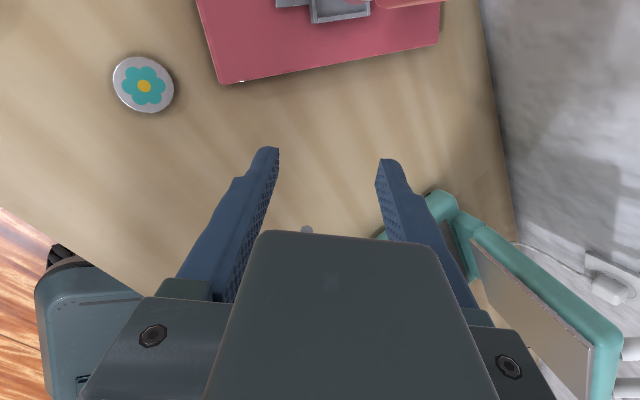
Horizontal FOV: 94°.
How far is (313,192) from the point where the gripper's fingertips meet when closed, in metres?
0.192

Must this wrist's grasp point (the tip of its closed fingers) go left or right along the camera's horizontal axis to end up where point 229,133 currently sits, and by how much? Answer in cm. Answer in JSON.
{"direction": "left", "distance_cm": 9.3}

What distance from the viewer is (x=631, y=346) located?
0.249 metres

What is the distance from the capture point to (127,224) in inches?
11.34

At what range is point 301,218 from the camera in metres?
0.366

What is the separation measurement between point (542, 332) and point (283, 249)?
0.389m

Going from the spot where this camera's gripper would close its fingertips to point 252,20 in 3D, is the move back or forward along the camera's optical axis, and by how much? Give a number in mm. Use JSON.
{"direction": "forward", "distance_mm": 81}

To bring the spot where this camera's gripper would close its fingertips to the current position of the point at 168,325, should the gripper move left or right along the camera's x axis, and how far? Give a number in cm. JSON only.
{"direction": "left", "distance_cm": 3.4}

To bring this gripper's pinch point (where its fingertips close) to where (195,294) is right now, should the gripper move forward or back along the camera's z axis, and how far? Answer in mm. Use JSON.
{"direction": "back", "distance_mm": 95}

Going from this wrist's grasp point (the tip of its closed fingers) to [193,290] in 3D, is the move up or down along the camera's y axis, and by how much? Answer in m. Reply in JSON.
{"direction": "down", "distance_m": 0.041}

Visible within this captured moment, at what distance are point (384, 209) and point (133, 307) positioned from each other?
40.14 inches

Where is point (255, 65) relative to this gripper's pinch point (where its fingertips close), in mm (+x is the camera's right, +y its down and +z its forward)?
(-61, -100, 95)

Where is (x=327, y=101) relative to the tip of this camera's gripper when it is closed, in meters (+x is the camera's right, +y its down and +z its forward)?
(0.003, -0.087, 0.152)

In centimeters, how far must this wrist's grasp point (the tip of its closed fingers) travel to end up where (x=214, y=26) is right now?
16.6

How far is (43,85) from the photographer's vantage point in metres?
0.225

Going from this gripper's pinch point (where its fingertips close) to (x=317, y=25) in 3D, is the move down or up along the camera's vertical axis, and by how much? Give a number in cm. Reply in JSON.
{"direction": "up", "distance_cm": 13.9}

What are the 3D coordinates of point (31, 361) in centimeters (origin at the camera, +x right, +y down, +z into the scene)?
(-106.8, 59.8, 110.5)

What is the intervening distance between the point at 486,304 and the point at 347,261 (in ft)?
2.422

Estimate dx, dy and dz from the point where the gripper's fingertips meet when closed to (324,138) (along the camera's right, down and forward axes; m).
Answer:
(0.000, -0.050, 0.168)

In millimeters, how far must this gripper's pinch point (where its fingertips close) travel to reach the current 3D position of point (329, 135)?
178
